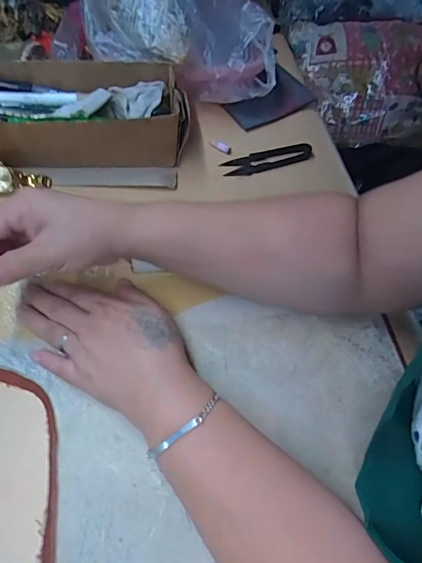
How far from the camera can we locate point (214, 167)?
432mm

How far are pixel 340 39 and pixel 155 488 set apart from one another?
1.952ft

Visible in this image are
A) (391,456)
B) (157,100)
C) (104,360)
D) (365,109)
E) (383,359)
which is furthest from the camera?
(365,109)

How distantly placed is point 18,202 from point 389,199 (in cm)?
25.3

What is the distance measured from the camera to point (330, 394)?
12.27 inches

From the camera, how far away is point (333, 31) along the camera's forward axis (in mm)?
568

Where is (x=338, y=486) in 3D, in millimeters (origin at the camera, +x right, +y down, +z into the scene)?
(88, 145, 275)

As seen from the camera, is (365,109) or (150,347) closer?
(150,347)

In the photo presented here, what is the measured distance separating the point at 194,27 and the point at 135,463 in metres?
0.40

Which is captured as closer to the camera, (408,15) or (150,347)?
(150,347)

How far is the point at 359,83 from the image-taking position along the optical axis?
559 millimetres

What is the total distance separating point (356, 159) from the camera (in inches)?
23.18

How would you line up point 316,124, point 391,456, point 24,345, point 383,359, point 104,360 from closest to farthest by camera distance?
point 391,456 < point 104,360 < point 24,345 < point 383,359 < point 316,124

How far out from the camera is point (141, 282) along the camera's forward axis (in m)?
0.34

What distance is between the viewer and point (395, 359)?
333 millimetres

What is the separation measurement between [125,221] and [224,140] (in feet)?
0.72

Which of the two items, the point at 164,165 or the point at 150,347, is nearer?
the point at 150,347

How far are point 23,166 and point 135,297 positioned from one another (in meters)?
0.20

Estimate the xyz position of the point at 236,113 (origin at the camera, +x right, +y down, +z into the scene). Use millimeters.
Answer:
(26, -186, 457)

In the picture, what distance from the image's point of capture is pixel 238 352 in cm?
32.2

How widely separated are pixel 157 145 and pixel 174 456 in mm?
290

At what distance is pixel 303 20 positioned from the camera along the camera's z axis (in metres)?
0.56

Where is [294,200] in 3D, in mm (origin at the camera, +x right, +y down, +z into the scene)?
(63, -62, 317)
